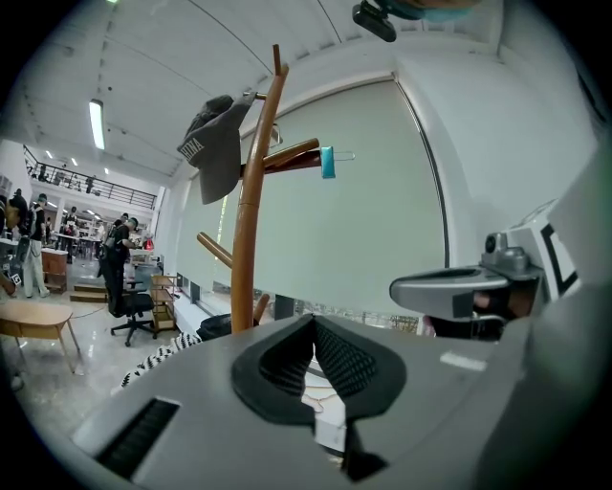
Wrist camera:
Judge whether the surface at (426, 291) lies more than 220mm away from the camera. Return a boolean.
false
Need depth of the coat stand at (251, 219) from the camera. Report lengths in millimeters. Number only.
192
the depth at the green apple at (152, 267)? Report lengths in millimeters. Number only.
no green apple visible
Which one is more in the foreground, the surface at (428, 182) or the surface at (195, 325)?
surface at (428, 182)
Give the pixel coordinates of a grey cap.
(214, 144)
